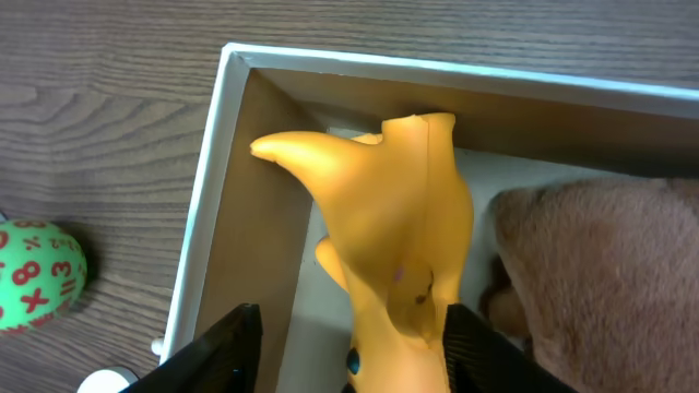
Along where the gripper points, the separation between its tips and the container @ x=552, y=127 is 4.7 cm.
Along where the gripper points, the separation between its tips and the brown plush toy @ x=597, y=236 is 2.1 cm.
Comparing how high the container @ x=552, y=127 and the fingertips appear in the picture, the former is higher.
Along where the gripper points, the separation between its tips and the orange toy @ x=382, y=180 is 3.9 cm.
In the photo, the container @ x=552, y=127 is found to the right of the gripper.
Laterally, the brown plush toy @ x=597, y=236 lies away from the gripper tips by 7.7 cm right.
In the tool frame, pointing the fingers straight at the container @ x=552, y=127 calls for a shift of 7.0 cm right and 4.2 cm up.
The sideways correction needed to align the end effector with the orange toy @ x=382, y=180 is 1.2 cm right.
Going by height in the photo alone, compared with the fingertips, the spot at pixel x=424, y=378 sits lower.
